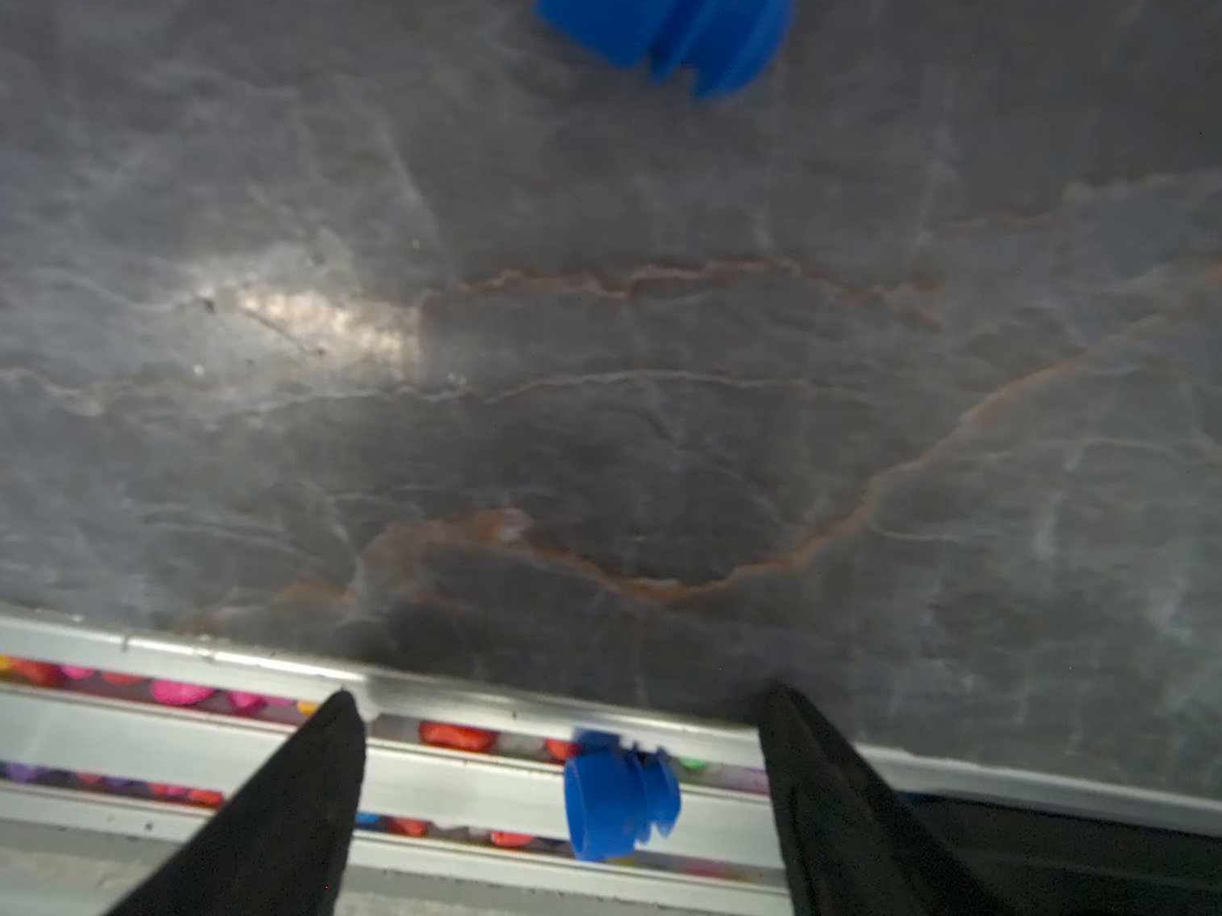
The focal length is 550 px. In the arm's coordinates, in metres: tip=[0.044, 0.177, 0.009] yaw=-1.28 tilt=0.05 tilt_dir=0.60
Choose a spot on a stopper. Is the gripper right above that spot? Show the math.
Stopper: at (621, 793)
Going straight down, the gripper lands at: (564, 707)
Error right in the picture ≈ 0.010 m
Error up in the picture ≈ -0.011 m
Picture right, in the arm's axes = (cos(yaw), sin(yaw)) = (cos(-1.28), sin(-1.28)) = (0.287, -0.958)
Picture up, in the arm's axes = (-sin(yaw), cos(yaw)) = (0.958, 0.287)
Move = error right * picture right + error up * picture up = 0.010 * (0.287, -0.958) + (-0.011) * (0.958, 0.287) = (-0.008, -0.013) m
Goal = tip + move = (0.044, 0.177) + (-0.008, -0.013) = (0.036, 0.164) m
Distance to move = sqrt((-0.008)^2 + (-0.013)^2) = 0.015 m
Lined up (within 0.02 m)? 0.015 < 0.02, so yes
